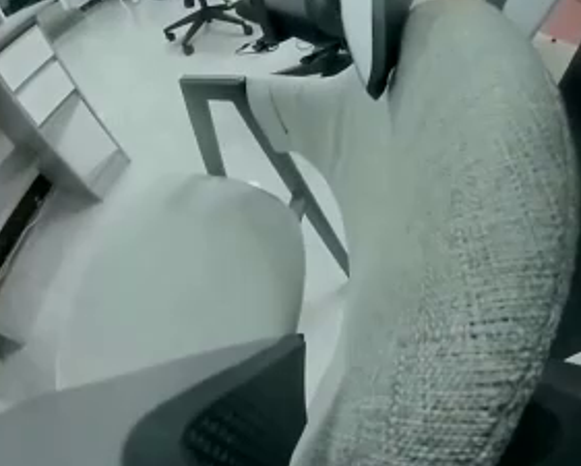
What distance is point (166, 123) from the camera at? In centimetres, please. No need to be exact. 150 cm
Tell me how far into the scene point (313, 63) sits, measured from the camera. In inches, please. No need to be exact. 44 in
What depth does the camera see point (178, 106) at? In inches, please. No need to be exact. 61 in
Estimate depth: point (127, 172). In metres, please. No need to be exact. 1.37 m
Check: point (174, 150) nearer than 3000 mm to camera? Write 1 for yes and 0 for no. 1
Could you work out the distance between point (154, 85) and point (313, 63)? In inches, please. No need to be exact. 44 in
